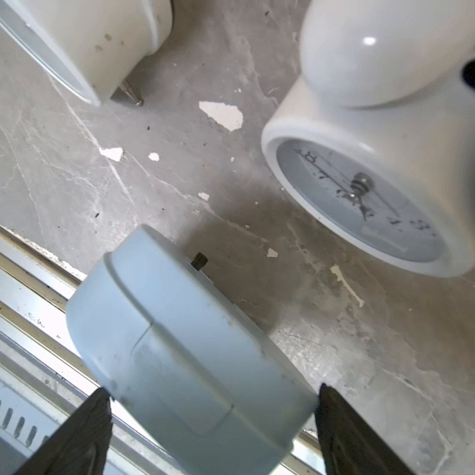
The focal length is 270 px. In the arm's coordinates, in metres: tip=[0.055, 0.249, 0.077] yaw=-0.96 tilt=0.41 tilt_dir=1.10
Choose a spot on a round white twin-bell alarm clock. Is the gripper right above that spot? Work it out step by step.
Round white twin-bell alarm clock: pixel (427, 133)
Spot straight below the gripper: (210, 402)
Gap right in the image ≈ 0.052 m
Gap up in the image ≈ 0.078 m
Image right, in the arm's axes = (cos(yaw), sin(yaw)) = (cos(-0.96), sin(-0.96)) = (0.574, -0.819)
Image up, in the arm's axes = (-sin(yaw), cos(yaw)) = (0.819, 0.574)
Move = gap right * image right + gap up * image up = 0.052 * (0.574, -0.819) + 0.078 * (0.819, 0.574) = (0.094, 0.002) m
New position = tip + move = (0.055, 0.249) + (0.094, 0.002) = (0.149, 0.251) m
Distance to move = sqrt(0.094^2 + 0.002^2) = 0.094 m
Lined up (within 0.02 m)? 0.094 >= 0.02, so no
